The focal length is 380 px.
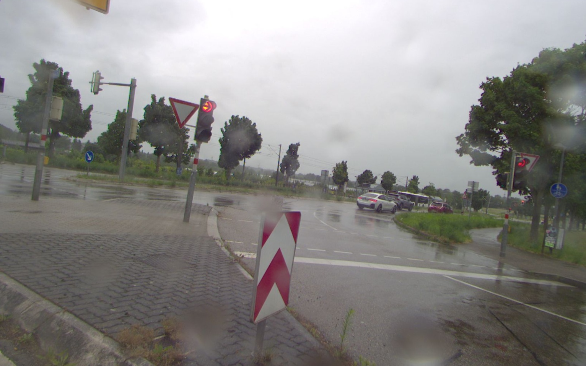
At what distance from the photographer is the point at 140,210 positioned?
1156cm

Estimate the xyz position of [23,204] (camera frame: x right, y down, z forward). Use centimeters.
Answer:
(-671, 50, 950)

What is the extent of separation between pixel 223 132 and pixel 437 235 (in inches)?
1553

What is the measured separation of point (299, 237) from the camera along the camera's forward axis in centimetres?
1103

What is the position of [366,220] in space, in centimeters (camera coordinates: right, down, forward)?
(574, 279, 2945)

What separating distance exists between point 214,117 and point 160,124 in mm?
34986

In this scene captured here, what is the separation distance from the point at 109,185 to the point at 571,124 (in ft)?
70.9

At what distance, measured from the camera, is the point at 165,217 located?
1046 cm

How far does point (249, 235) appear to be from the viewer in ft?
32.6

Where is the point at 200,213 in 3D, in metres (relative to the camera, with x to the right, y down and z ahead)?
(-3.06, 0.98, 12.50)

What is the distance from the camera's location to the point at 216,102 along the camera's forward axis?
1022 centimetres

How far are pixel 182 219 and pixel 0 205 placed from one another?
407 cm

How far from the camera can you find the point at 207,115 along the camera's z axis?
33.0 feet

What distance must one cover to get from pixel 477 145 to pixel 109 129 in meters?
51.5

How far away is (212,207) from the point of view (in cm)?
1536

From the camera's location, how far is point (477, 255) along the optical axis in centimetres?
1313

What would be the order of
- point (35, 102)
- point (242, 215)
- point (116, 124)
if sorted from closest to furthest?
1. point (242, 215)
2. point (35, 102)
3. point (116, 124)

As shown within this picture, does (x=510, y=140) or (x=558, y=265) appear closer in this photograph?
(x=558, y=265)

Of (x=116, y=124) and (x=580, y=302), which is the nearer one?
(x=580, y=302)

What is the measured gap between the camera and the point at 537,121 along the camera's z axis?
16.8 meters

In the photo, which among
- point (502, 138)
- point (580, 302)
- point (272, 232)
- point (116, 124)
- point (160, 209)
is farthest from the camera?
point (116, 124)

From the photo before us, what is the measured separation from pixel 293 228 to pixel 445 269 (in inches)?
210

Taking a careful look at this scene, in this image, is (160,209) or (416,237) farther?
(416,237)
